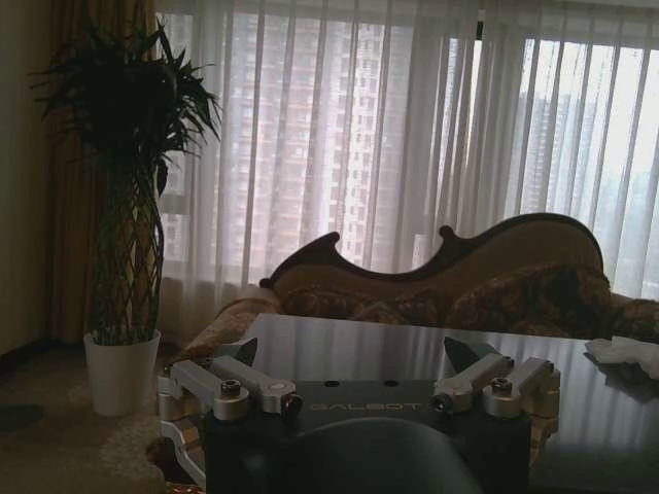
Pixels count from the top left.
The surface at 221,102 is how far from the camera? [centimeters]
The depth is 244.8 cm.

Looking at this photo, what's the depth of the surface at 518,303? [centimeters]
Around 172.4 cm.

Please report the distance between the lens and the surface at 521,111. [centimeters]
Roughly 251.3 cm.

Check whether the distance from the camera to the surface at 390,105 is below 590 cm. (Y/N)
Y

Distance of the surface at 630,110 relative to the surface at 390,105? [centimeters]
Close to 150.6 cm.

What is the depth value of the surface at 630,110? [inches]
Roughly 98.7 in.

